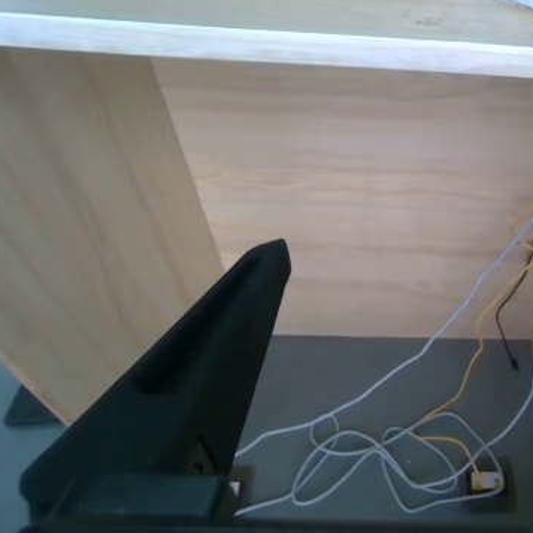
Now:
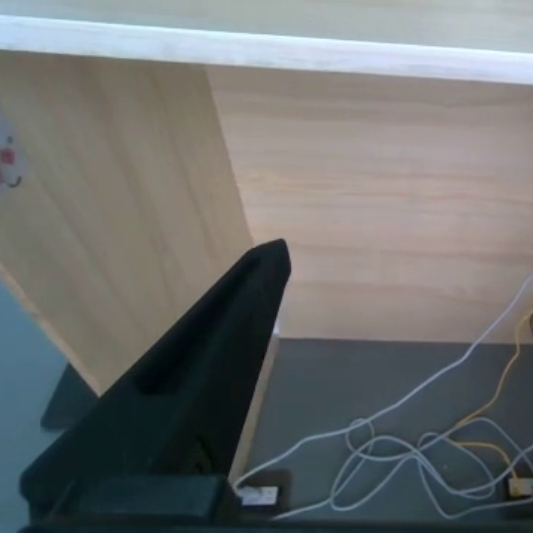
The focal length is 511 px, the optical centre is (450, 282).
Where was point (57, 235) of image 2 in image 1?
out of view
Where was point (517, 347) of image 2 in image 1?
[480, 341]
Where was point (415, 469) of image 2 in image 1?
[378, 464]
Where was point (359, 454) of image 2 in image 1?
[322, 449]
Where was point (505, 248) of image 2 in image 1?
[466, 242]
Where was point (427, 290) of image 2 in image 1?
[391, 285]
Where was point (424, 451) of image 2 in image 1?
[387, 446]
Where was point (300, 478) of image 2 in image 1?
[262, 473]
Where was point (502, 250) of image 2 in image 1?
[463, 244]
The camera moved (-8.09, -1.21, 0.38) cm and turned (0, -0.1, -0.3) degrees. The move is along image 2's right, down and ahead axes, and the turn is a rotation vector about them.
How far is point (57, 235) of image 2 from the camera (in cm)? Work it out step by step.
In image 1: out of view, so can't triangulate
Depth ≈ 48.5 cm
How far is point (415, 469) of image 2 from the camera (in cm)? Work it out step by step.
In image 1: (378, 464)
Lens distortion: small
Corrected for the turn = (378, 464) rotated by (0, 0.1, 0.3) degrees = (378, 464)
Parallax in x = 378 - 415 = -37 px
Pixels from centre = 378 - 450 = -72 px
Depth = (focal length * move right - pixels from centre * move ahead) / parallax = (511 * (-8.09) - (-72) * 0.38) / (-37) = (-4133.99 - (-27.36)) / (-37) = -4106.63 / (-37) = 111.0 cm
